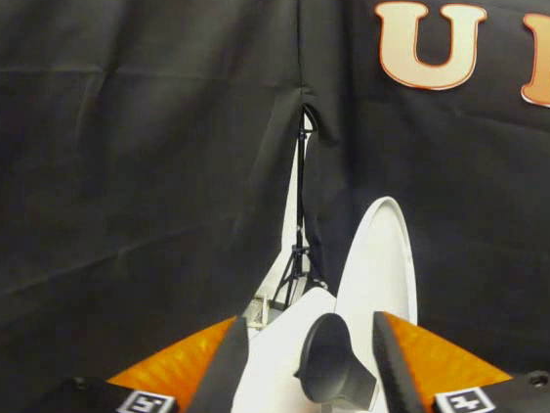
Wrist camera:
Query: I'm wondering how far the tripod at (296, 259) is from the surface at (548, 277).
Result: 106.4 cm
Query: How far is the black cloth wall at (71, 121) from where the picture was taken?
Result: 51.0 cm
Query: Say whether the tripod at (296, 259) is located less than 200 cm from the camera that shot this. (yes/no)
Result: Yes
